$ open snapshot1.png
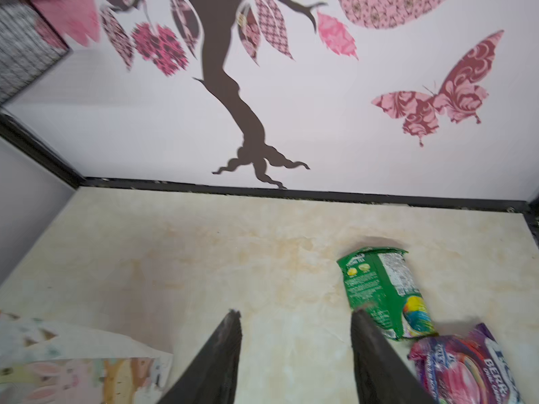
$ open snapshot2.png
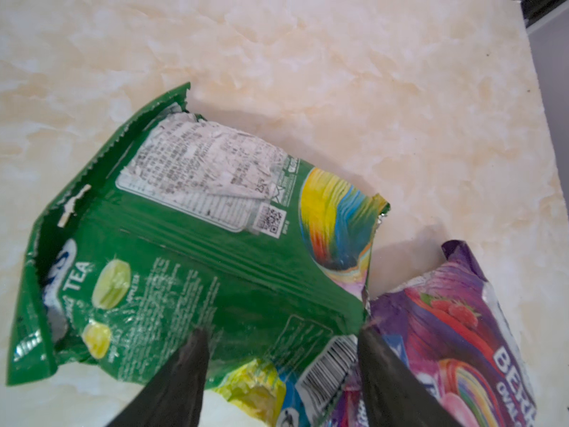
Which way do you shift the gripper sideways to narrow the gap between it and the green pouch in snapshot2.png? left
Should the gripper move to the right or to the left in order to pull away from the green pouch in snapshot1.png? left
